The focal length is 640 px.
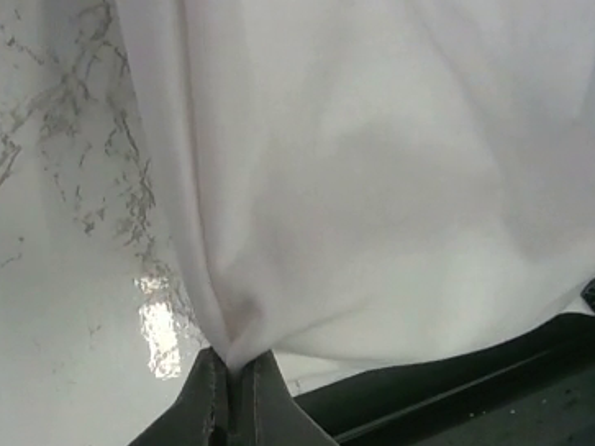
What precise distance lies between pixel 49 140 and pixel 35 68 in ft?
0.060

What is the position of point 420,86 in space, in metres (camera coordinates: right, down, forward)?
(0.036, -0.040, 0.199)

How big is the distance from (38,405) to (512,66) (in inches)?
7.49

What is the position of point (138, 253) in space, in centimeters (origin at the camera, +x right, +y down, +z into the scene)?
(-4.7, 0.9, 18.8)

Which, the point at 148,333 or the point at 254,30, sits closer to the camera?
the point at 254,30

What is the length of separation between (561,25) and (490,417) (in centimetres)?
16.1

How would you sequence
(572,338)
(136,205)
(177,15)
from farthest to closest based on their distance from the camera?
(572,338) > (136,205) > (177,15)

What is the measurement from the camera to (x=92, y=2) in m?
0.168

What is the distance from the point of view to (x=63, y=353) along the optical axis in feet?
0.596

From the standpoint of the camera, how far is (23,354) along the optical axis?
17.6cm

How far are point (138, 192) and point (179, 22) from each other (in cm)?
5.2

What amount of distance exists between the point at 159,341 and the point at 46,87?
8.2 cm

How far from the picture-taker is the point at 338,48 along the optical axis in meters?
0.185

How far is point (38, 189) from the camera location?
169 mm

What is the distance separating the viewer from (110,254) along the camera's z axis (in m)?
0.183

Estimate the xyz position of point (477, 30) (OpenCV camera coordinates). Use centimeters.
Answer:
(5.8, -6.2, 22.0)

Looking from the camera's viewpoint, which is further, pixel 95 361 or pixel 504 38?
pixel 504 38

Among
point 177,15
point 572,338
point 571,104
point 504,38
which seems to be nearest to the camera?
point 177,15

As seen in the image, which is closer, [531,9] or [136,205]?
[136,205]

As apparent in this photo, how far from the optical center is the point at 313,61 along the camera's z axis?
180 mm

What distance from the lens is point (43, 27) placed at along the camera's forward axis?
0.534 feet

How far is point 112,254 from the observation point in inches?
7.22

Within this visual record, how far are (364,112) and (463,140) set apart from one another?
4.0 centimetres
